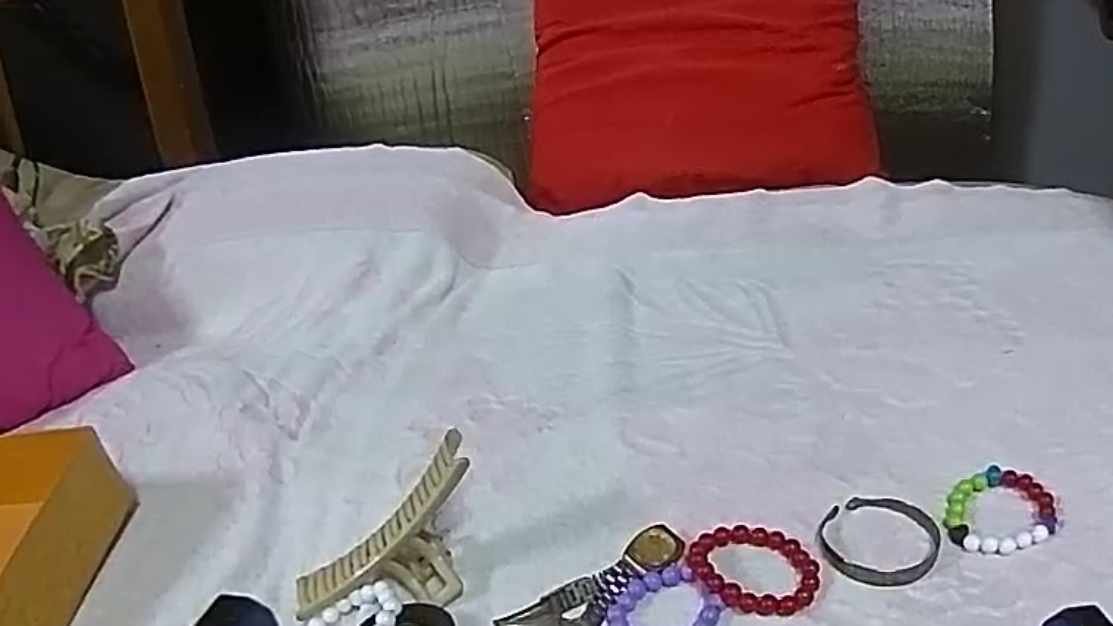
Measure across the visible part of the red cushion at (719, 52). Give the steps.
Actual span: about 40.0 cm
Edge pixels: (533, 72), (861, 37)
Span in the image = sqrt((861 - 533)^2 + (72 - 37)^2) = 330 px
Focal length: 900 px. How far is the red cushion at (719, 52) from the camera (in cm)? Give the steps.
Distance = focal length * actual span / span in the image = 900 * 40.0 / 330 = 109.1 cm
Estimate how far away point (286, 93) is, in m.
1.26
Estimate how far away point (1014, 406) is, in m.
0.52
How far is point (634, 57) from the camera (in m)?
1.03
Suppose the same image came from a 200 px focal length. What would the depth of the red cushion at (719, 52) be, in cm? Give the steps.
Distance = focal length * actual span / span in the image = 200 * 40.0 / 330 = 24.2 cm
